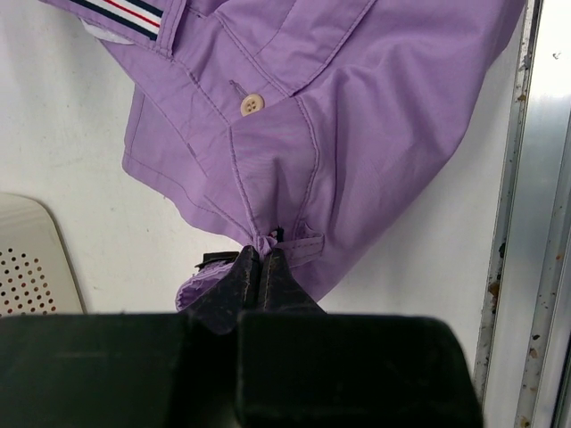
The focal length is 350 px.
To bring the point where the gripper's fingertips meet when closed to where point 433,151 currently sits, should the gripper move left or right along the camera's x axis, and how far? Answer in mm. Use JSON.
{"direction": "right", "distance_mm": 82}

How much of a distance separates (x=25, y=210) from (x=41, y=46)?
0.185 metres

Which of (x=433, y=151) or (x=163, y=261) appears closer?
(x=433, y=151)

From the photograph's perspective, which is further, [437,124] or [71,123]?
[71,123]

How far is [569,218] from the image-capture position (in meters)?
0.185

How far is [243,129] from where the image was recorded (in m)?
0.175

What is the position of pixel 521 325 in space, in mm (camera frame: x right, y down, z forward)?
(149, 66, 213)

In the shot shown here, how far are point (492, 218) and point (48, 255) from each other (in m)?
0.452

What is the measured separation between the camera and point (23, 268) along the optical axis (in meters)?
0.387

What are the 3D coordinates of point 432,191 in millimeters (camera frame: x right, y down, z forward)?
(94, -16, 213)

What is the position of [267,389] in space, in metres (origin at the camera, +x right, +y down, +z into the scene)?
(-0.001, 0.015, 0.030)

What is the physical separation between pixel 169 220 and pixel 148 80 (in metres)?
0.127

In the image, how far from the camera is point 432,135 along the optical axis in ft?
0.564

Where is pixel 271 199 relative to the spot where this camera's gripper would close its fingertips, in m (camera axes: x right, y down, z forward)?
(0.002, -0.025, 0.004)

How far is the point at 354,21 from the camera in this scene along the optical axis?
17.6 cm

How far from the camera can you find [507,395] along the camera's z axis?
0.755 feet

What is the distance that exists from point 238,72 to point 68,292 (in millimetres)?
367

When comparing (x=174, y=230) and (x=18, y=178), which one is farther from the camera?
(x=18, y=178)

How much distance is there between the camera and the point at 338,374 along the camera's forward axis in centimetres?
3.1

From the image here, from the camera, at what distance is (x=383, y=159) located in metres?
0.172

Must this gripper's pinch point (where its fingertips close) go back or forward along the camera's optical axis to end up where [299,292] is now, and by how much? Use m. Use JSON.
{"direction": "back", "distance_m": 0.055}

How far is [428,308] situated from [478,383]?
2.48 inches

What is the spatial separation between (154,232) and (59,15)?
0.219 m

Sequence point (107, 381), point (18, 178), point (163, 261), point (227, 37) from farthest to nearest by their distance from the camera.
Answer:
point (18, 178), point (163, 261), point (227, 37), point (107, 381)

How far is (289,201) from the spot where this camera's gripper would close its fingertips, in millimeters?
28

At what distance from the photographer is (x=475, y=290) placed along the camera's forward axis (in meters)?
0.217

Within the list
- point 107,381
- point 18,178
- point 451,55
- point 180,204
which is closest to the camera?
point 107,381
